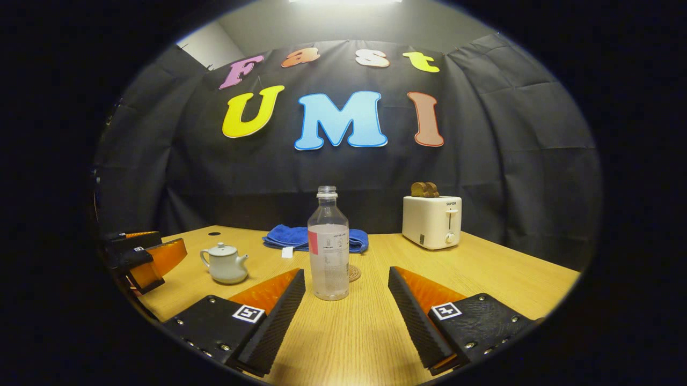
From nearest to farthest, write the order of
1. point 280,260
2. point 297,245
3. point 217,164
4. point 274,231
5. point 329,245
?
point 329,245 → point 280,260 → point 297,245 → point 274,231 → point 217,164

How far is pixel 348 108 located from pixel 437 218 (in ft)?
1.818

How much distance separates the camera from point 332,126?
59.3 cm

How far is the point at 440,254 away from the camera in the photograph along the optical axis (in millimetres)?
363

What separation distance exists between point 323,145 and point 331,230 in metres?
0.471

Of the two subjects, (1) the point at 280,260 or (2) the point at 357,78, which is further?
(2) the point at 357,78

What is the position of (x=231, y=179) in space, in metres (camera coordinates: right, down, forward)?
(-0.483, -0.085, 0.608)

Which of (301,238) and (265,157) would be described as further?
(265,157)

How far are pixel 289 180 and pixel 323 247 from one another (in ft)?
1.507

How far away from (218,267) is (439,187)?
28.62 inches

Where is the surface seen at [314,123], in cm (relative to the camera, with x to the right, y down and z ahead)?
(-11.9, -32.5, 59.5)

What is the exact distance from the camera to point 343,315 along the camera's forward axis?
0.177 m

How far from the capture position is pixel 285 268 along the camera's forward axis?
324 millimetres

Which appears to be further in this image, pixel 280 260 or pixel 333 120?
pixel 333 120

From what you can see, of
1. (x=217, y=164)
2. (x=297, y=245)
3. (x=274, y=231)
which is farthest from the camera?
(x=217, y=164)

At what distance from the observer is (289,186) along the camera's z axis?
607mm

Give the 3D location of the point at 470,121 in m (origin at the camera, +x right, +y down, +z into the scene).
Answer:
(0.594, -0.410, 0.570)

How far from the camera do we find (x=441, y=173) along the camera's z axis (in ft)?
1.954

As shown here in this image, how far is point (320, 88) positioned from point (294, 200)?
558 mm

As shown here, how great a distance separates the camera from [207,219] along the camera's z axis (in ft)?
2.076

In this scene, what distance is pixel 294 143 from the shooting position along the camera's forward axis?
1.957 ft

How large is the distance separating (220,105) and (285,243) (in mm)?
837

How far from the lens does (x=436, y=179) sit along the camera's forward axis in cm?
59.8
